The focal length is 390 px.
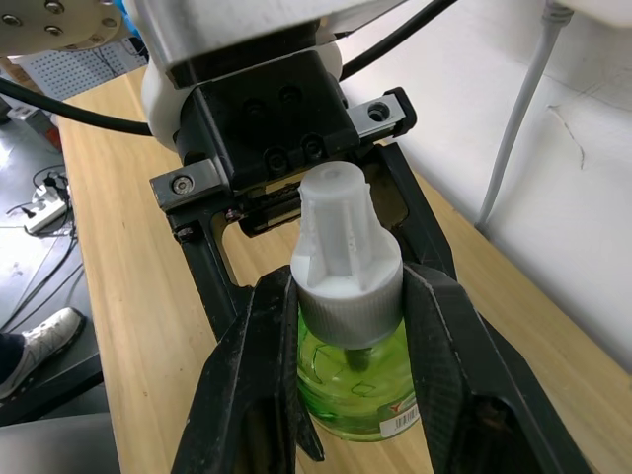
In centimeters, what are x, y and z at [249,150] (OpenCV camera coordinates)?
(-1.8, -2.3, 9.9)

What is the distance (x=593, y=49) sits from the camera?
16.7cm

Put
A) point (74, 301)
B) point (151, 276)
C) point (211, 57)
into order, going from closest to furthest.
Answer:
point (211, 57) → point (151, 276) → point (74, 301)

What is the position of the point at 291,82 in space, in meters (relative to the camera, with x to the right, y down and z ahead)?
(-0.007, -0.041, 0.099)

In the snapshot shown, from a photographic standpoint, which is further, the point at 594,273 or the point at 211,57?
the point at 594,273

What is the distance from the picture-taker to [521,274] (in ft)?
0.861

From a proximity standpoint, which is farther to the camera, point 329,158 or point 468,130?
point 468,130

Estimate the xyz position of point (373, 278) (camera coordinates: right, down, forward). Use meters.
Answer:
(0.012, 0.009, 0.083)

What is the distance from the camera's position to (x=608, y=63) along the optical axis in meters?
0.165

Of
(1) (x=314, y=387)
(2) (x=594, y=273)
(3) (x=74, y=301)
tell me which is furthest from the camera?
(3) (x=74, y=301)

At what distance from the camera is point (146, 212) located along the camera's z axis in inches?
14.03

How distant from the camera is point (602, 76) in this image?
6.69 inches

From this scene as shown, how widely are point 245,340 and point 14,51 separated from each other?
6.56 inches

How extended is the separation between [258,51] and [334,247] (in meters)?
0.040

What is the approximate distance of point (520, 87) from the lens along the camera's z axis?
20.9cm

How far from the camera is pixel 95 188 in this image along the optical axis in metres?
0.387

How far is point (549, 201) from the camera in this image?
0.765ft

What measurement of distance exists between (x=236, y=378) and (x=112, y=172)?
40.4 centimetres

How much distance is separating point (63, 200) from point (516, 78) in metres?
1.390

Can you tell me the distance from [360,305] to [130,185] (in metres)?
0.365

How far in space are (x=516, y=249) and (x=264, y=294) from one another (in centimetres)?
25.5

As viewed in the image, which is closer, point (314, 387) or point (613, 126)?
point (314, 387)

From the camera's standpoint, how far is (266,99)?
0.326 ft
